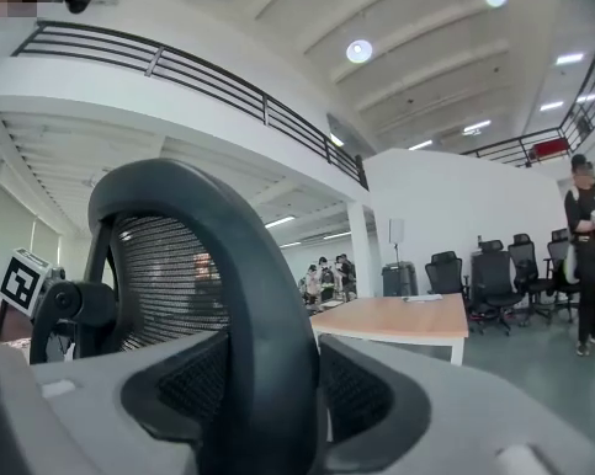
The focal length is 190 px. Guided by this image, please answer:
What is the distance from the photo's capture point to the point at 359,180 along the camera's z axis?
440.6cm

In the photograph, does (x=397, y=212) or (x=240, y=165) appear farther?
(x=397, y=212)

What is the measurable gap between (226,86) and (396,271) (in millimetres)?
3718

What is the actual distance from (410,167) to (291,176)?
2.946 m

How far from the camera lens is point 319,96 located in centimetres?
361.9

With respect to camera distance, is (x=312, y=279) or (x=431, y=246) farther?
(x=312, y=279)

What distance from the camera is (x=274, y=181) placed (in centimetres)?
292.7

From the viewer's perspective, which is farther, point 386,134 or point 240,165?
point 386,134

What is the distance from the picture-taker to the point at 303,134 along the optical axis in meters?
2.852

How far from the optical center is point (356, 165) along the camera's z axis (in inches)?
175.70

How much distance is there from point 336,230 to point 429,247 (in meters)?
3.340

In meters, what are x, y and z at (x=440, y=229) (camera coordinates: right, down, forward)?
(2.818, -0.170, 3.277)

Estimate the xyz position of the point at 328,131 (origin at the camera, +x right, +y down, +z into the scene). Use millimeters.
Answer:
(745, -2436, 3983)

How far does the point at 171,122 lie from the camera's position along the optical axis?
1.154 meters

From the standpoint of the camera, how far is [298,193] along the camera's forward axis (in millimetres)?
3507

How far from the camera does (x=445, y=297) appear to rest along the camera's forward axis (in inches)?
53.27

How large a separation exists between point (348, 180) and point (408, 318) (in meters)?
2.813

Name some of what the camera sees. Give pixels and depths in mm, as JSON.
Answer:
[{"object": "desk", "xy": [402, 320], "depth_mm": 1029}]
